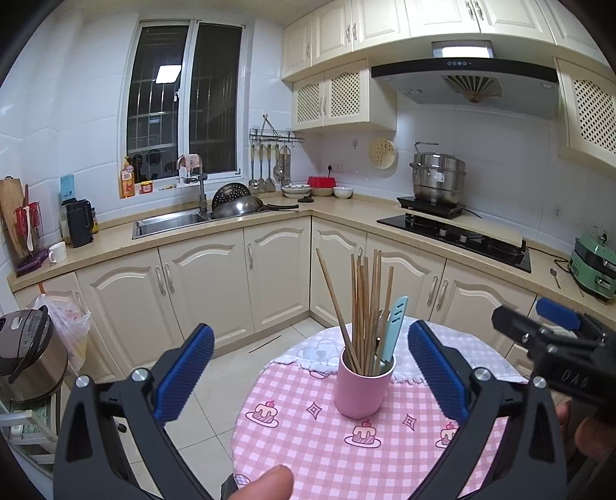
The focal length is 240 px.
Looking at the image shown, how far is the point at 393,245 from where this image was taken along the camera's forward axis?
100.5 cm

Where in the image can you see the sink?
[169,223]

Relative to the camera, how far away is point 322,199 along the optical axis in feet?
5.753

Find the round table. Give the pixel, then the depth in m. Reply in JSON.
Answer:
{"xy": [308, 442], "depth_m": 0.271}

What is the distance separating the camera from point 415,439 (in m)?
0.259

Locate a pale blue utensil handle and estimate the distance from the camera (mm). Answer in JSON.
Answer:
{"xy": [395, 327], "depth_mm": 317}

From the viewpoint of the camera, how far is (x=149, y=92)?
1.009 meters

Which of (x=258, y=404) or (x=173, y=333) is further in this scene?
(x=173, y=333)

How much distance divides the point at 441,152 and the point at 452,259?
80.3cm

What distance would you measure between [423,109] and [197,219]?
155.7 cm

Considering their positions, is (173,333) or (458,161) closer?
(458,161)

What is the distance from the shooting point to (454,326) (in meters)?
0.834

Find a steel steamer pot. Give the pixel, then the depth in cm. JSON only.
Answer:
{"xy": [437, 179], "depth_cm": 94.2}

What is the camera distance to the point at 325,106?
138.9 cm

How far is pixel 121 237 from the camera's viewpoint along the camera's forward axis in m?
0.877

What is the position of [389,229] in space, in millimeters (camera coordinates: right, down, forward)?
(354, -128, 1020)

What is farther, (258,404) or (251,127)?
(251,127)

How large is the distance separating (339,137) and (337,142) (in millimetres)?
46

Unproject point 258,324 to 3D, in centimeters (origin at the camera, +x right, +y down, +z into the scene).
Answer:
(-31.7, 40.6, 138.7)

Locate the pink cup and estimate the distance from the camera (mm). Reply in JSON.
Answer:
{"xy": [364, 387], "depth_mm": 279}

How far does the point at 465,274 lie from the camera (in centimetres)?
76.3

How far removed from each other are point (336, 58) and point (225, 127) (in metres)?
0.923
